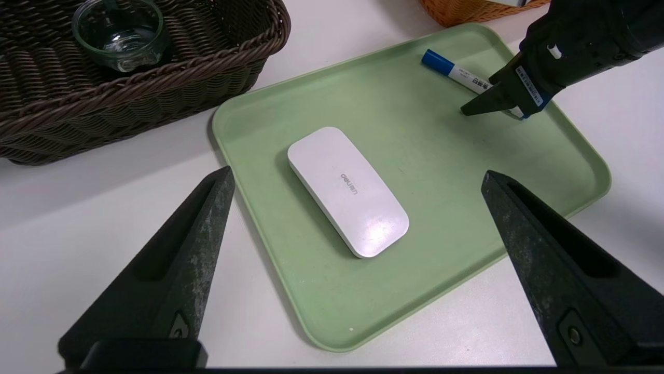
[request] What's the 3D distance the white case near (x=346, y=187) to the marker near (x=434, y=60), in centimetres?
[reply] My estimate is 21.2 centimetres.
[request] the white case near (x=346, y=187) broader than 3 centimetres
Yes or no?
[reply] yes
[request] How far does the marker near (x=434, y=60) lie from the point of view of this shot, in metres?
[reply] 0.399 metres.
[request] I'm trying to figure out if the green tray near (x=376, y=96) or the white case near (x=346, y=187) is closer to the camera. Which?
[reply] Pretty sure it's the white case.
